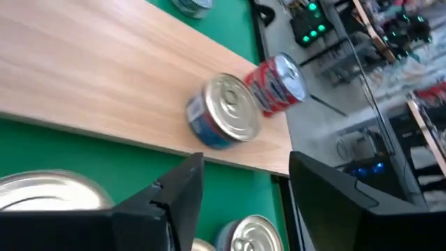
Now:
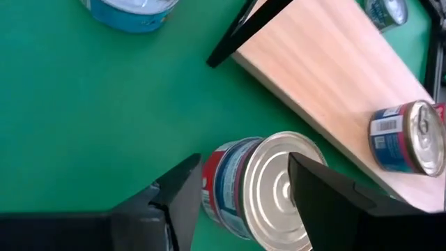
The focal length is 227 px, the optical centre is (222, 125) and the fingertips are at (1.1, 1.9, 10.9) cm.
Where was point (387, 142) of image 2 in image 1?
[201, 124]
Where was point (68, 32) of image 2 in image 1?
out of view
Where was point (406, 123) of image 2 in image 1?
[205, 103]
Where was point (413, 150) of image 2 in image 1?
[220, 124]
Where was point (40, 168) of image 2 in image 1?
out of view
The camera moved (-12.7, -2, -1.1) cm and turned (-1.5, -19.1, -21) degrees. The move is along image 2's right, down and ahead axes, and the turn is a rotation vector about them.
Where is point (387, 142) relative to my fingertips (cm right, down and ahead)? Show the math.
Match in image 1: (201, 124)
Lens distortion: small
Without the rotation = (201, 124) rotated by (1.5, 19.1, 21) degrees = (279, 124)
Disparity in x = 279 − 387 = -108 px
Pixels from centre = 279 − 222 = 57 px
Depth = (focal length × move right − pixels from centre × move ahead) / disparity = (227 × (-12.7) − 57 × (-1.1)) / (-108) = (-2882.9 − (-62.7)) / (-108) = -2820.2 / (-108) = 26.1 cm
Right of the camera ≈ 19.3 cm
Down from the camera ≈ 2.0 cm
From the fingertips = (right, down, depth) − fingertips = (19.3, 2.0, 26.1) − (1.1, 1.9, 10.9) = (18.2, 0.1, 15.2) cm
Between the fingers? no
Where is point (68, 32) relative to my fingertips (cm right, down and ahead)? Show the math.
Match in image 1: out of view, so can't triangulate
Depth ≈ 17.4 cm
Right of the camera = (x − centre x) × depth / focal length = (68 − 222) × 17.4 / 227 = -11.8 cm
Down from the camera = (y − centre y) × depth / focal length = (32 − 125) × 17.4 / 227 = -7.1 cm
From the fingertips = (right, down, depth) − fingertips = (-11.8, -7.1, 17.4) − (1.1, 1.9, 10.9) = (-12.9, -9.0, 6.5) cm
Between the fingers? no
